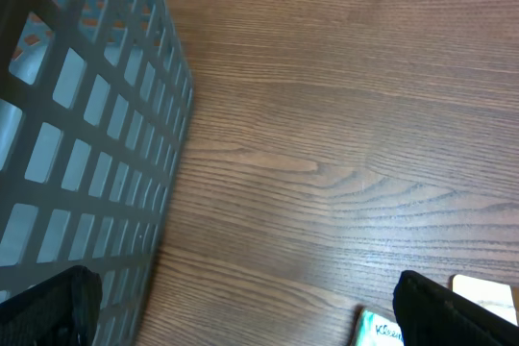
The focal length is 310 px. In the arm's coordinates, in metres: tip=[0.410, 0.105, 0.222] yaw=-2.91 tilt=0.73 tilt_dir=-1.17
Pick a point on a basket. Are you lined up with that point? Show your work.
Basket: at (70, 148)
Going straight down, the gripper lands at: (276, 264)
Gap right in the picture ≈ -0.097 m
Gap up in the picture ≈ 0.062 m
Picture right, in the arm's axes = (cos(yaw), sin(yaw)) = (cos(-2.91), sin(-2.91)) = (-0.973, -0.230)
Picture up, in the arm's axes = (-sin(yaw), cos(yaw)) = (0.230, -0.973)
Move = gap right · picture right + gap up · picture up = -0.097 · (-0.973, -0.230) + 0.062 · (0.230, -0.973) = (0.109, -0.038) m
Goal = tip + move = (0.410, 0.105) + (0.109, -0.038) = (0.519, 0.067) m
Length of the move = √(0.109² + (-0.038)²) = 0.115 m
Lined up (within 0.02 m)? 0.115 ≥ 0.02, so no
